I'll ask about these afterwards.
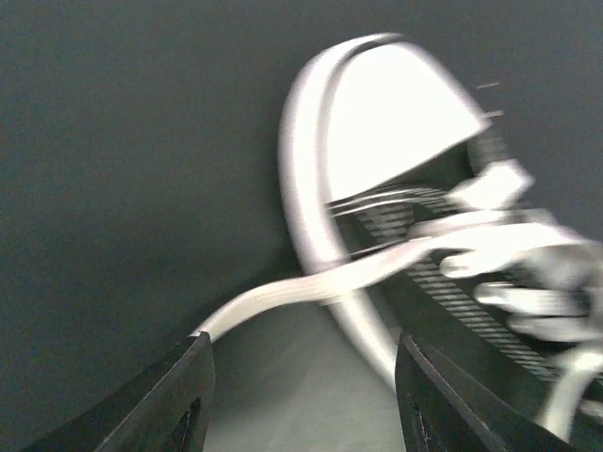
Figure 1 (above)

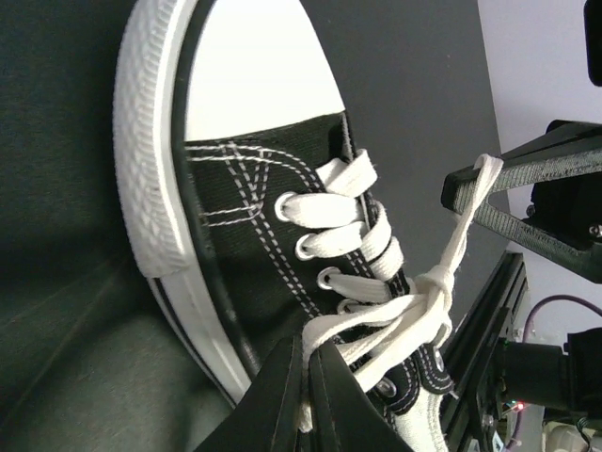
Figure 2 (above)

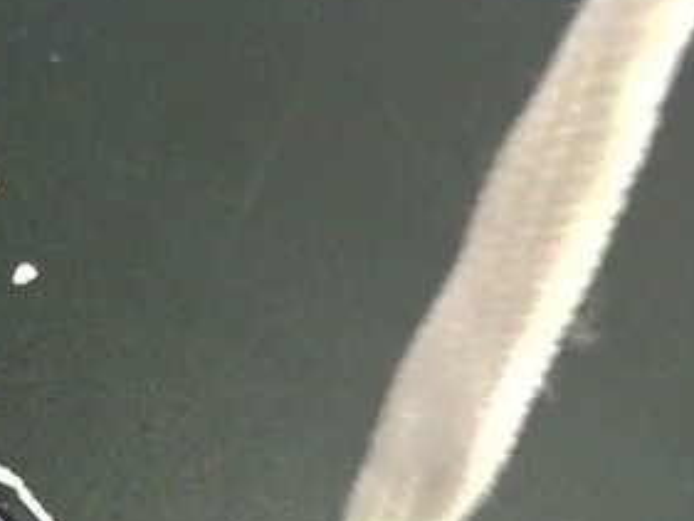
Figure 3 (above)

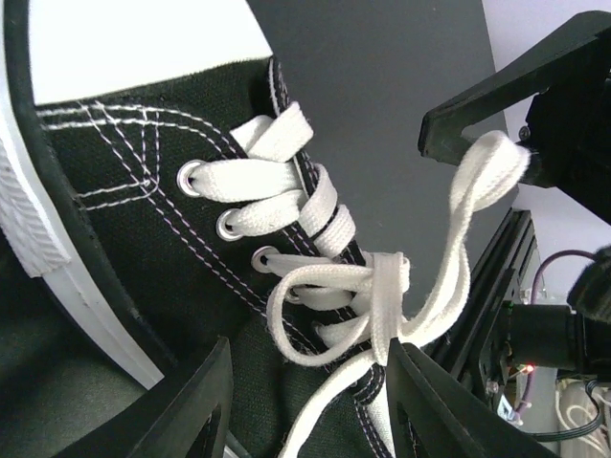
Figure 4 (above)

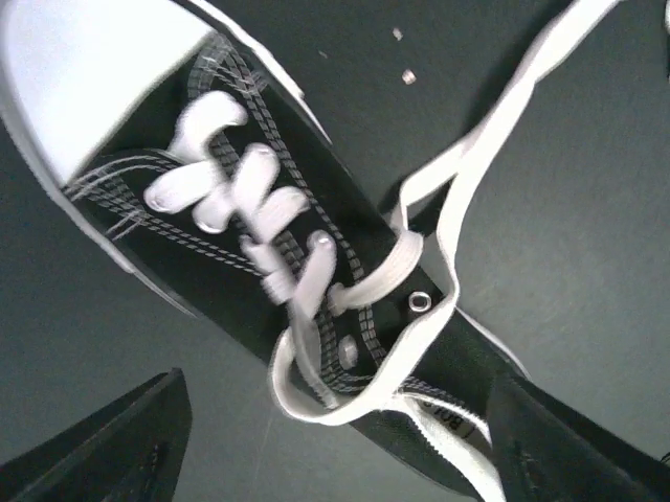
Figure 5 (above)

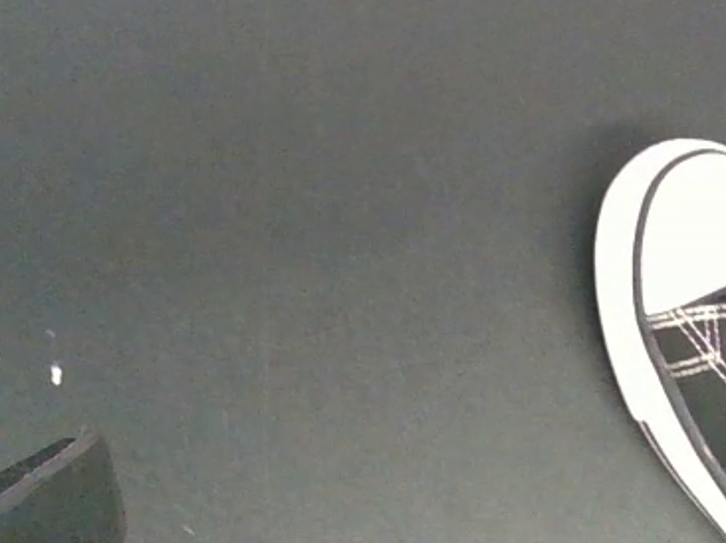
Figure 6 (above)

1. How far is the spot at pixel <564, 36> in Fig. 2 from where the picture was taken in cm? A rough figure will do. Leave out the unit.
54
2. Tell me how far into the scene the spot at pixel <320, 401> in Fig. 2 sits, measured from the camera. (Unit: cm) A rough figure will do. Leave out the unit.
6
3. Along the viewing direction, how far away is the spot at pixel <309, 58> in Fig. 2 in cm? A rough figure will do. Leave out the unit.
12
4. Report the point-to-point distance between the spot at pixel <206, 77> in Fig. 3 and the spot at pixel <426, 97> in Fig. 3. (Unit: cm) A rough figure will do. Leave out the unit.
7
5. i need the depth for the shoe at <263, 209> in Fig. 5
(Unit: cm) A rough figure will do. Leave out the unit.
13
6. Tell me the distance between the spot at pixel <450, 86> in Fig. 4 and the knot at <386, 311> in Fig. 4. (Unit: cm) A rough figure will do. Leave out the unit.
34
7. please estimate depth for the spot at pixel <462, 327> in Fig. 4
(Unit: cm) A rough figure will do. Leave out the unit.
34
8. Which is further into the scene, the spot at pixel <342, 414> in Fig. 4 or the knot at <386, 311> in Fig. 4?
spot at pixel <342, 414> in Fig. 4
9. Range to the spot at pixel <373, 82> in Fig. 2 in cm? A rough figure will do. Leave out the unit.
25
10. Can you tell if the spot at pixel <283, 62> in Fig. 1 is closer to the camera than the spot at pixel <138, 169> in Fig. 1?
No
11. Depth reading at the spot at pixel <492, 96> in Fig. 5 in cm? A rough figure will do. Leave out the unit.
17
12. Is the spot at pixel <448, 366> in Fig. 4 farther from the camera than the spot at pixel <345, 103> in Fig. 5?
Yes
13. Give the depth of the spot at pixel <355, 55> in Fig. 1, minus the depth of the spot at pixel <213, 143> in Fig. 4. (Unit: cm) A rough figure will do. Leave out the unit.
4
